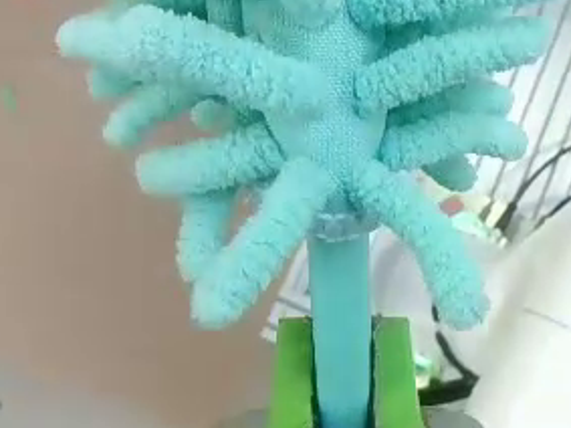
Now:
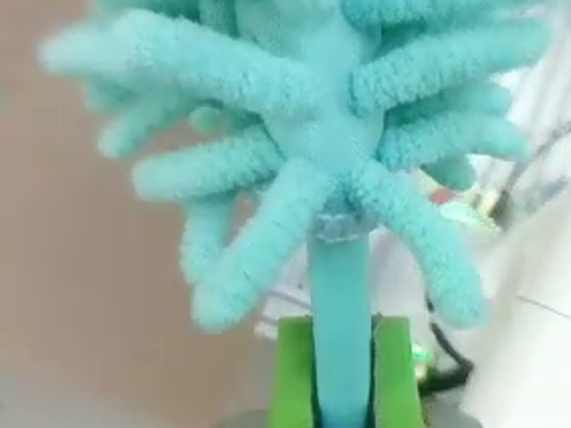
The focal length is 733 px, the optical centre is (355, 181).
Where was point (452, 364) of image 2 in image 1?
[457, 375]
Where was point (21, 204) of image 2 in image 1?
[30, 201]
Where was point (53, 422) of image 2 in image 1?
[54, 420]
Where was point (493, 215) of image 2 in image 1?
[500, 226]
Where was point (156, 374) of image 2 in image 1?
[158, 373]
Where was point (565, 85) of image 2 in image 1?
out of view
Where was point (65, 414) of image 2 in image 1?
[66, 412]
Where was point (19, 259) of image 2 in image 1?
[26, 255]
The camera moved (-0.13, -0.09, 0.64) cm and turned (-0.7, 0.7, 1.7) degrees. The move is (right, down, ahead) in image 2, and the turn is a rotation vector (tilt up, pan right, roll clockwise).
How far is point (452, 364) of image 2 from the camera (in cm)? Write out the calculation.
In image 1: (457, 375)
Lens distortion: small
Without the rotation = (457, 375) rotated by (0.7, -0.7, -1.7) degrees = (453, 362)
Disparity in y = 362 - 364 = -2 px, too small to triangulate
Depth ≈ 66.5 cm
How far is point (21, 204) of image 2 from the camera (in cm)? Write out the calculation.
In image 1: (30, 201)
Lens distortion: too large to triangulate
Depth ≈ 57.3 cm
